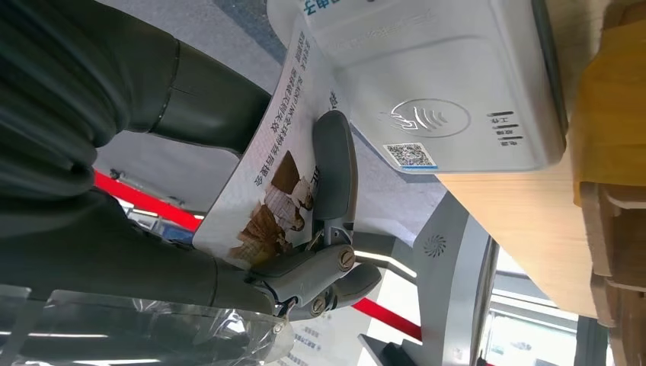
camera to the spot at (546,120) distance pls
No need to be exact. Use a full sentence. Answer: The camera is separated from the spot at (546,120) by 0.13 meters.
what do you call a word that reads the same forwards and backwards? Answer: a palindrome
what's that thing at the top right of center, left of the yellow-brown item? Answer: It's a light grey plastic device with a contactless tap symbol and a QR code on it.
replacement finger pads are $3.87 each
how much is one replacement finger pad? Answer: $3.87
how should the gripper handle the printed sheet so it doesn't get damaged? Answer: Pinch lightly, avoid creasing it.
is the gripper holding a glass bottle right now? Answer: No, there's no glass bottle in the gripper.
